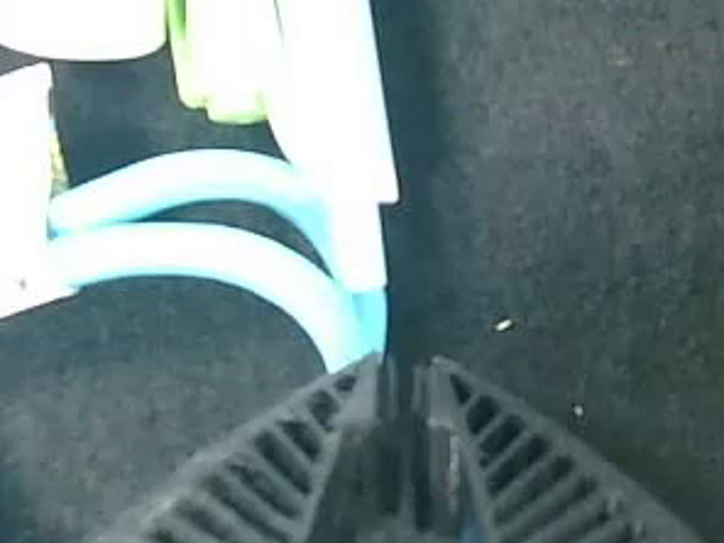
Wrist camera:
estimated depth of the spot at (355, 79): 0.134 m.
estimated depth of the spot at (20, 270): 0.134 m.
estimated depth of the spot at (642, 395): 0.138 m.
